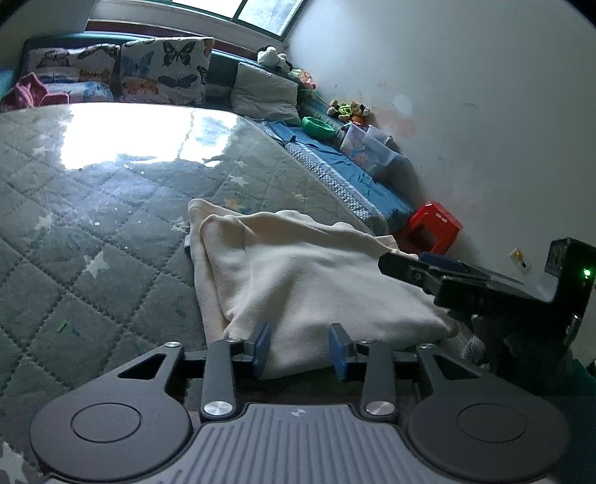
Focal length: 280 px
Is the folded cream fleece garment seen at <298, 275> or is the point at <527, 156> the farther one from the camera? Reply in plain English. My answer is the point at <527, 156>.
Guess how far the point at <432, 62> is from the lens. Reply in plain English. About 153 cm from the camera.
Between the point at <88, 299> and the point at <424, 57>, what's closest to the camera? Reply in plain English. The point at <88, 299> is in front.
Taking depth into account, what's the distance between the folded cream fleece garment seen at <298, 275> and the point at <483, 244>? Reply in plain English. About 191 cm, straight-line.
